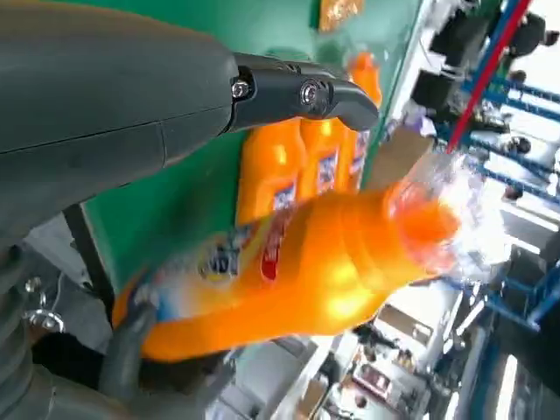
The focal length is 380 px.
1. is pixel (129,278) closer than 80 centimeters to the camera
yes
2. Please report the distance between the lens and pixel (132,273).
approx. 37.9 centimeters
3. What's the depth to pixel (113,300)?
approx. 37.7 centimeters
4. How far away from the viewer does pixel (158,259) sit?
approx. 40.7 centimeters
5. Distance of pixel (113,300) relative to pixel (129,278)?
approx. 2.8 centimeters
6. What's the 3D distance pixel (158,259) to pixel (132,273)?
approx. 3.5 centimeters
